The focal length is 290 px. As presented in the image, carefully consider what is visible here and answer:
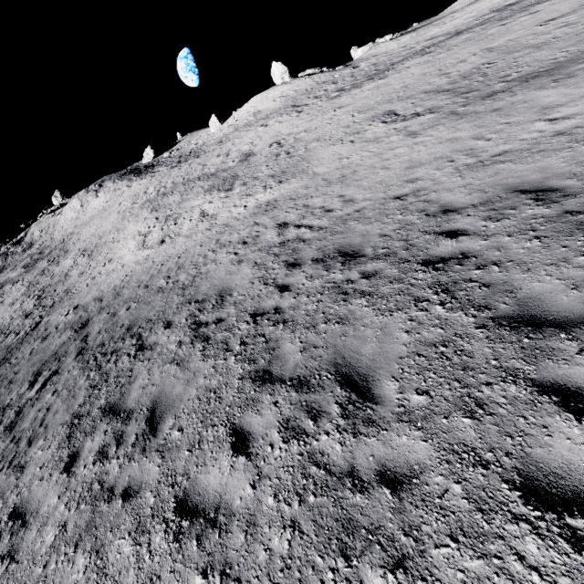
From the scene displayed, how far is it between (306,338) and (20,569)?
220 inches

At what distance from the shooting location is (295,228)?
1113cm

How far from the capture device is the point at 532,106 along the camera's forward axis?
9.64 m

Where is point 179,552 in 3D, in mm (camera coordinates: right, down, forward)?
(-1369, 3164, 3547)

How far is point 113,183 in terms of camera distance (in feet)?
167

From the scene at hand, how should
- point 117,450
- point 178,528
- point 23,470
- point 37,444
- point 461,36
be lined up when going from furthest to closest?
point 461,36
point 37,444
point 23,470
point 117,450
point 178,528

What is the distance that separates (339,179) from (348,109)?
1242cm

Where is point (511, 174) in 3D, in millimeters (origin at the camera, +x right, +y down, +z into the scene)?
(5372, -2871, 7148)

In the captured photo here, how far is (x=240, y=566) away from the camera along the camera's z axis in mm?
3145

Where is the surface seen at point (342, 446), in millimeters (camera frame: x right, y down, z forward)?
(638, 1947, 3676)

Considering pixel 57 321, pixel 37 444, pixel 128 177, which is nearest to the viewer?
pixel 37 444

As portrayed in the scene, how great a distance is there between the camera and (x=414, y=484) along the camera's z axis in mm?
3020

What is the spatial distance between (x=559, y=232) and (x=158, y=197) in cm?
3423

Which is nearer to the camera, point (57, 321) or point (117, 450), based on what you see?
point (117, 450)

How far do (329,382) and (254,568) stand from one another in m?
2.33

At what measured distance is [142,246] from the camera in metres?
20.9

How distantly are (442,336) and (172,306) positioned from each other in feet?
29.1

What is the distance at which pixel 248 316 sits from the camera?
741 centimetres

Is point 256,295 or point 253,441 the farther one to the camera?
point 256,295

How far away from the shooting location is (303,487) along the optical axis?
3496 mm

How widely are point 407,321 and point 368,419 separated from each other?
1825mm

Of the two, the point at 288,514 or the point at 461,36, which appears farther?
the point at 461,36

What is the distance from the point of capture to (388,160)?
476 inches
